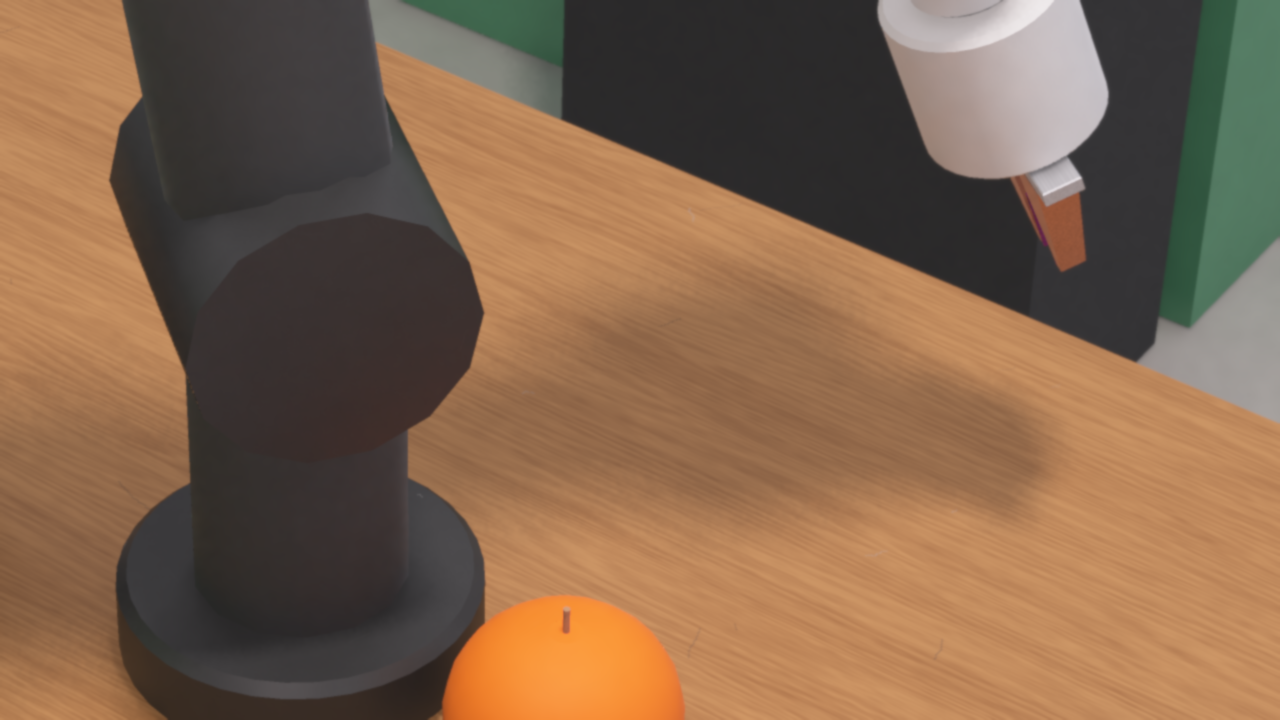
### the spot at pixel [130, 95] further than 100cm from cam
yes

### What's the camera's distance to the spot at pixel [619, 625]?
Approximately 140cm.

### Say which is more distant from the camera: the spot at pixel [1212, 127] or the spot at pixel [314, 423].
The spot at pixel [1212, 127] is deeper.

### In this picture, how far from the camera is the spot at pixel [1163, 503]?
Approximately 157cm.

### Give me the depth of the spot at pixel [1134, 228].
305cm from the camera.

